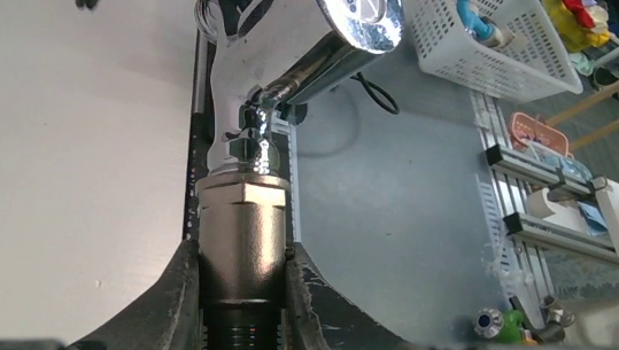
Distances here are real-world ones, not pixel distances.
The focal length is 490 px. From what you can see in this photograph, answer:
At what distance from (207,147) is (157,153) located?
0.06 metres

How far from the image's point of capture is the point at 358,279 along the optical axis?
0.55 metres

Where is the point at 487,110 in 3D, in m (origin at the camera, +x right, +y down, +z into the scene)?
(0.305, -0.111, 0.902)

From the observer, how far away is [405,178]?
685 mm

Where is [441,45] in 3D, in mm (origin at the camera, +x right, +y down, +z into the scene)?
(197, -197, 785)

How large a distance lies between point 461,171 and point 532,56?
14.49 inches

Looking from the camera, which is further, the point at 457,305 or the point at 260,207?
the point at 457,305

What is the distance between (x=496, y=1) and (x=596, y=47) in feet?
10.24

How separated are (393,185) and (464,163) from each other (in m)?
0.18

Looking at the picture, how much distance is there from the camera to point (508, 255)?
0.74 m

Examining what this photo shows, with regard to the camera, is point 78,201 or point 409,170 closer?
point 78,201

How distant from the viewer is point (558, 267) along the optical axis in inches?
31.91

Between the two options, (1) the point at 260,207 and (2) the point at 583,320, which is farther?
(2) the point at 583,320

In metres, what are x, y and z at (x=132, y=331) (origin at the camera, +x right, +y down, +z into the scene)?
(-0.029, 0.026, 0.077)

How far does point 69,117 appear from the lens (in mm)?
438

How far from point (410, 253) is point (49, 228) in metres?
0.42

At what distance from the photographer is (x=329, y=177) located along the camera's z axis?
1.965 ft

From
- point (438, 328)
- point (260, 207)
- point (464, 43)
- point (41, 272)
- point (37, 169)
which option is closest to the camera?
point (260, 207)

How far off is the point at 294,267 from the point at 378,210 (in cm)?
51.3

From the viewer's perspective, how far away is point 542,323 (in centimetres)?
71.6

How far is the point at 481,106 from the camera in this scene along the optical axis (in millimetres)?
899

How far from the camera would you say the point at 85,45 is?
1.585 feet

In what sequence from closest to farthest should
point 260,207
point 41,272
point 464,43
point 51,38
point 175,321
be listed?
point 175,321
point 260,207
point 41,272
point 51,38
point 464,43
